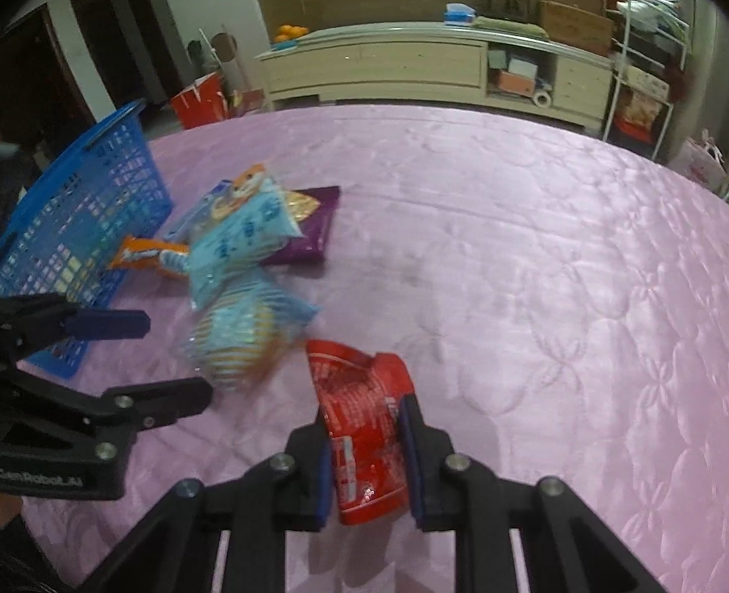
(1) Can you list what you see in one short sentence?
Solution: I see several packaged snacks, a blue basket, black grippers, a pink quilted cover, a long low cabinet and a white rack.
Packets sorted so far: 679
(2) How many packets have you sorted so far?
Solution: 679 packets
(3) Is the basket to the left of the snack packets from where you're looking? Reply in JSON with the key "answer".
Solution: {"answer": "yes"}
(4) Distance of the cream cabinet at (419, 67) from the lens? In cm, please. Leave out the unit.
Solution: 111.9
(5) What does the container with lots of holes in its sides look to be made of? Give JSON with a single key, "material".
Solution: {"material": "plastic"}
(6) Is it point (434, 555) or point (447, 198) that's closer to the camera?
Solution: point (434, 555)
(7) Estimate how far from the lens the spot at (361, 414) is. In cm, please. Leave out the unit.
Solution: 10.1
